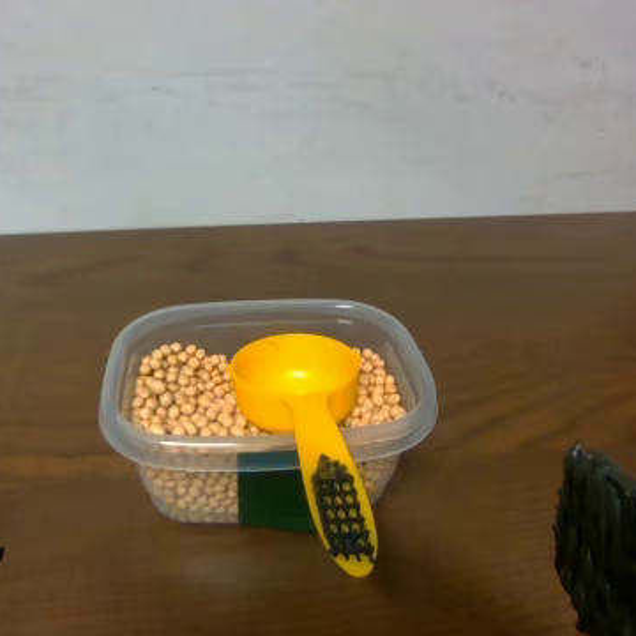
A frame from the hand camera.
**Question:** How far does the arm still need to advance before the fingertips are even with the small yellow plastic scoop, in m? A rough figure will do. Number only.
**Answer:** 0.20

